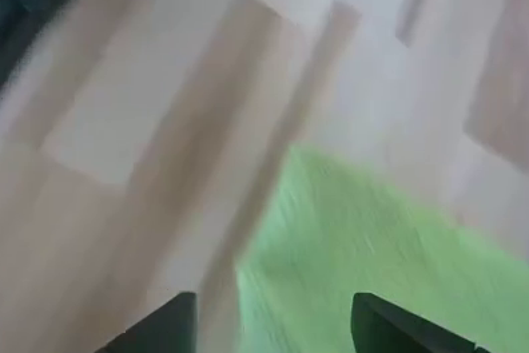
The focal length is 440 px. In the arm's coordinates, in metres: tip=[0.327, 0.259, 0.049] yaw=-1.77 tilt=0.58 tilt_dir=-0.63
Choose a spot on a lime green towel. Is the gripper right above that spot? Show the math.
Lime green towel: pixel (346, 240)
Where the gripper would land: (220, 306)
Gap right in the image ≈ 0.056 m
Gap up in the image ≈ 0.029 m
Image right, in the arm's axes = (cos(yaw), sin(yaw)) = (cos(-1.77), sin(-1.77)) = (-0.198, -0.980)
Image up, in the arm's axes = (-sin(yaw), cos(yaw)) = (0.980, -0.198)
Move = gap right × image right + gap up × image up = 0.056 × (-0.198, -0.980) + 0.029 × (0.980, -0.198) = (0.017, -0.061) m
Goal = tip + move = (0.327, 0.259) + (0.017, -0.061) = (0.344, 0.198) m
Distance to move = √(0.017² + (-0.061)²) = 0.063 m
Lined up (within 0.02 m)? 0.063 ≥ 0.02, so no
